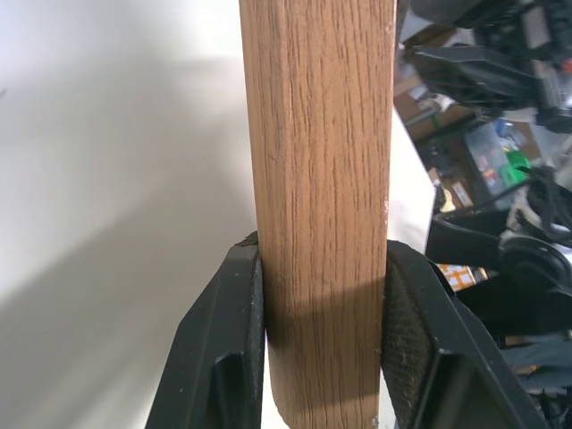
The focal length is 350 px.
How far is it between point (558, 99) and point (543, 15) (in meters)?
0.04

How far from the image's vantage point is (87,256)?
139 millimetres

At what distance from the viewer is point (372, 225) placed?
71 millimetres

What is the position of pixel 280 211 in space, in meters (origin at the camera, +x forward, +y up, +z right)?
(0.070, 0.001, -0.001)

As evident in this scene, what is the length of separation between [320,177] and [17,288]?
4.44 inches

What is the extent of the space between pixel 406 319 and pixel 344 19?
0.06 metres

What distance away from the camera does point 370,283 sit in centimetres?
7.3

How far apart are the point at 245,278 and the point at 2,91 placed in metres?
0.13

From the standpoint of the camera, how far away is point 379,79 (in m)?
0.07

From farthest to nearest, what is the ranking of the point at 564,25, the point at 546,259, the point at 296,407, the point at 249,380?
the point at 546,259
the point at 564,25
the point at 296,407
the point at 249,380

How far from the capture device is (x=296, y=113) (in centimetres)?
6.7

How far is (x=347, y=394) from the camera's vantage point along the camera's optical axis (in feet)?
0.27

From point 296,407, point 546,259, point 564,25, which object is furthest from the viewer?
point 546,259

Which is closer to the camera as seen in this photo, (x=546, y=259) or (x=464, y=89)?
(x=464, y=89)

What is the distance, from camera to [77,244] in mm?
138

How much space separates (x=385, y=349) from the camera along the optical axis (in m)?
0.08

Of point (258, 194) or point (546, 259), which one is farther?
point (546, 259)

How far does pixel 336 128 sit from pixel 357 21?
2.0 cm

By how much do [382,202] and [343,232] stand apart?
0.01 metres

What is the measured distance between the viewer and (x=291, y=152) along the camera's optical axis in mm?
68

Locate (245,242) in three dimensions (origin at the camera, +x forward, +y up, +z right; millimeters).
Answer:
(87, -7, -10)

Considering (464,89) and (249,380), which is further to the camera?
(464,89)

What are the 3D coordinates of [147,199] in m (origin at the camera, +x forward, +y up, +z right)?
(0.170, 0.008, -0.067)
